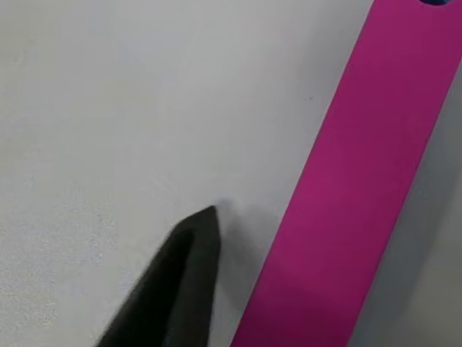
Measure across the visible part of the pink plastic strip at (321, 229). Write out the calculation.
Actual span ≈ 2.0 cm
Opposite edges: (285, 215), (381, 254)
Span in the image = √((381 - 285)² + (254 - 215)²) = 104 px
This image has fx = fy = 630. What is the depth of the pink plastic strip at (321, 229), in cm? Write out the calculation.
Distance from the camera = focal length · actual span / span in the image = 630 · 2.0 / 104 = 12.1 cm
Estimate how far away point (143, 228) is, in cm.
13.4
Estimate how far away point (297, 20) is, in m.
0.137
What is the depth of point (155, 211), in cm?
13.4
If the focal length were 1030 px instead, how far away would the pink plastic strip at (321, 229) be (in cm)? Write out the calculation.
Distance from the camera = focal length · actual span / span in the image = 1030 · 2.0 / 104 = 19.8 cm
